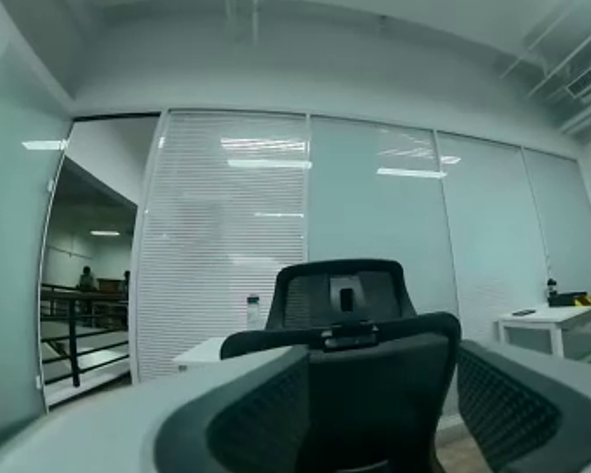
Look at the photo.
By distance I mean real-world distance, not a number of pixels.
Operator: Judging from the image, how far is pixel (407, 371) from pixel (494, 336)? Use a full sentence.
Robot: The vector from pixel (407, 371) to pixel (494, 336) has a length of 172.1 cm.
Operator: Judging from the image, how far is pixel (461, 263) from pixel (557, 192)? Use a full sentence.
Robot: The vector from pixel (461, 263) to pixel (557, 192) has a length of 157.6 cm.
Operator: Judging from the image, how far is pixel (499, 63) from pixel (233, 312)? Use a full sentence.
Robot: The vector from pixel (499, 63) to pixel (233, 312) has a length of 366.2 cm.
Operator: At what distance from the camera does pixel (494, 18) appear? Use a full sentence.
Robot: Seen from the camera, pixel (494, 18) lies at a depth of 147.3 cm.
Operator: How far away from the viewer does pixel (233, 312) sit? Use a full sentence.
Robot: The z-distance from the camera to pixel (233, 312) is 163.1 cm.
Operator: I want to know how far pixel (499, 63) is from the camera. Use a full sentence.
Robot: In camera coordinates, pixel (499, 63) has a depth of 205.4 cm.
